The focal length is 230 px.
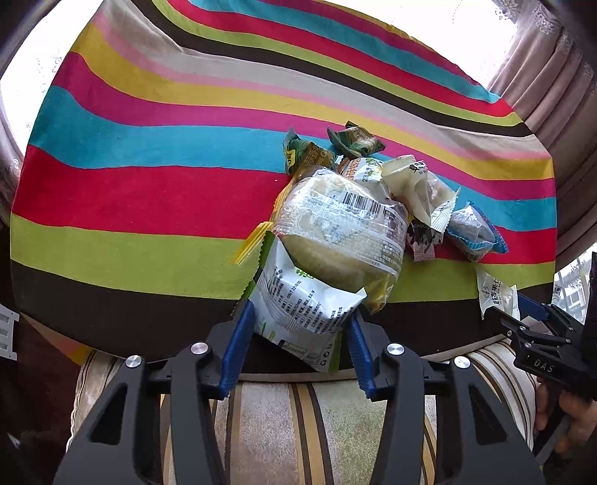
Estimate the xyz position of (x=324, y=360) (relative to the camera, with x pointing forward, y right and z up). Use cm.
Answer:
(11.6, 1.4, -6.2)

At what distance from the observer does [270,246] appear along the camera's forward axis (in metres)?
0.117

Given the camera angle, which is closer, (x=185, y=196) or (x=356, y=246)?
(x=356, y=246)

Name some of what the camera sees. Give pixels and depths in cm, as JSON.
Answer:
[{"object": "striped bench", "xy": [149, 194], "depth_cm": 15.1}, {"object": "white-and-green snack packet", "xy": [302, 302], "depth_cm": 10.1}]

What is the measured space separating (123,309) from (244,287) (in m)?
0.084

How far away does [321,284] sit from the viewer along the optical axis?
106 millimetres

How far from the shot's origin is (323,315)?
0.321ft

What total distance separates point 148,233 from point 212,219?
0.050 meters

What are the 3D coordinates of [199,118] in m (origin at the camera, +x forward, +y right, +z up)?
(0.202, -0.108, 0.140)

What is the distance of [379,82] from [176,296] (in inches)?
18.89

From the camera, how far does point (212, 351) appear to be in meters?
0.073

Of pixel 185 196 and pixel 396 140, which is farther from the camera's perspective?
pixel 396 140

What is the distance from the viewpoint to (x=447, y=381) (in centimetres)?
6.1

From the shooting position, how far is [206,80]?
0.743 ft

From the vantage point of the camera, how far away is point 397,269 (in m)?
0.119

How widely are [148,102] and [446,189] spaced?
0.331m

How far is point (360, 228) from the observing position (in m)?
0.127

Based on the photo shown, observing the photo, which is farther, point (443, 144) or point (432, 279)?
point (443, 144)
